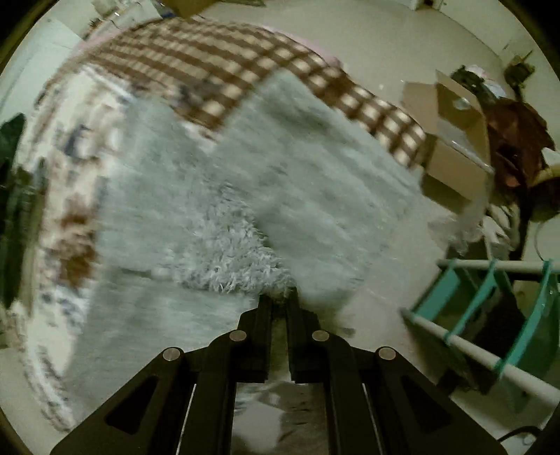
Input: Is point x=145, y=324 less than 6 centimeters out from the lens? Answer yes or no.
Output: no
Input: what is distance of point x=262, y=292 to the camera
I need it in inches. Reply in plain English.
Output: Point x=262, y=292 lies at roughly 4.2 inches from the camera.
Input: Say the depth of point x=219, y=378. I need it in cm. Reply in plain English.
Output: The camera is separated from point x=219, y=378 by 5.2 centimeters.
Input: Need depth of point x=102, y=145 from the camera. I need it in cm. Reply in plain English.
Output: Relative to the camera, point x=102, y=145 sits at a depth of 11.1 centimeters.
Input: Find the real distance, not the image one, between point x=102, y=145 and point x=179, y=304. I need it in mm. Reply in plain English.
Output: Measured in 3D, the distance from point x=102, y=145 to point x=179, y=304 is 132 millimeters.
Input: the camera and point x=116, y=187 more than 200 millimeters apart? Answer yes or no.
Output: no
